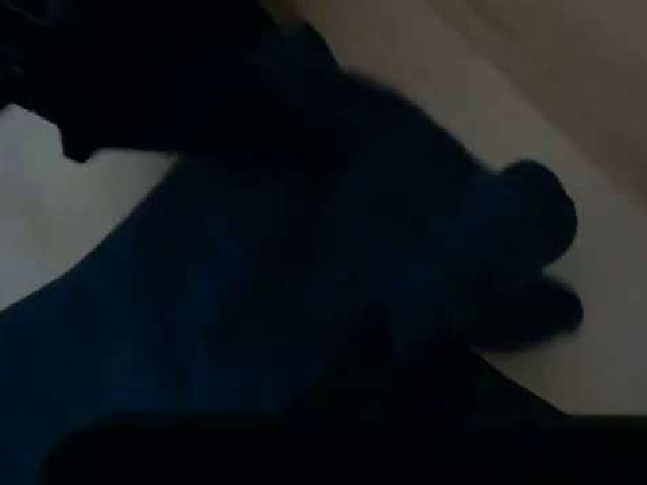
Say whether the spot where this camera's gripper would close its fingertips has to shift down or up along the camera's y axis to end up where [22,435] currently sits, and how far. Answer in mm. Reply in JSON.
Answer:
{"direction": "down", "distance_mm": 56}

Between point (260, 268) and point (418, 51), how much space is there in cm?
9.9

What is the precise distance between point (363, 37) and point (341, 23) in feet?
0.04

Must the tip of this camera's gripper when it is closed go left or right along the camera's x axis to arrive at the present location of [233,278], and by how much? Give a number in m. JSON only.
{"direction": "left", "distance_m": 0.049}

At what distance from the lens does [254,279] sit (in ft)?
0.51

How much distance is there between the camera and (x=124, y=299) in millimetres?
174

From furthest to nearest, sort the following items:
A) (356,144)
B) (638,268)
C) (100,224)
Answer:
(100,224)
(356,144)
(638,268)

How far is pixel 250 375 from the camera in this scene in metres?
0.15

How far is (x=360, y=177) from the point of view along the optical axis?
0.482 ft

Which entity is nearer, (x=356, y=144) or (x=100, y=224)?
(x=356, y=144)

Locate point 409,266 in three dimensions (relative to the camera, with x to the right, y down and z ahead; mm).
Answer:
(26, 7, 131)

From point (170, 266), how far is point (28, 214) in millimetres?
95

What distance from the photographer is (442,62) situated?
15.7 cm

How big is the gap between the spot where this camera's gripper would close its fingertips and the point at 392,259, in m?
0.03

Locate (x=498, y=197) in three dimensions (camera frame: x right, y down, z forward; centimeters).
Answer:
(5.1, -1.3, 12.6)

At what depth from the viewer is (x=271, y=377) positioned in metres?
0.14

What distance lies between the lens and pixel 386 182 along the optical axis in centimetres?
14.3

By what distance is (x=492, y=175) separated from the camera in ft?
0.44

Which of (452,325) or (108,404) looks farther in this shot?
(108,404)

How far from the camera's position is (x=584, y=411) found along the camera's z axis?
0.12 meters

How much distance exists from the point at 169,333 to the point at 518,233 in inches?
4.92

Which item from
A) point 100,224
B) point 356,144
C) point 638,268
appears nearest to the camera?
point 638,268

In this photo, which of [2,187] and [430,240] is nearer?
[430,240]

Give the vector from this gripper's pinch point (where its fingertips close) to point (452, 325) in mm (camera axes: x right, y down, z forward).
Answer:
(19, 4, 14)

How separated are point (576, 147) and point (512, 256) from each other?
45mm

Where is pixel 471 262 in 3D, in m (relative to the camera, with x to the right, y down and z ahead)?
(0.042, 0.006, 0.122)

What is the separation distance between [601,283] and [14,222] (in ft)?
0.81
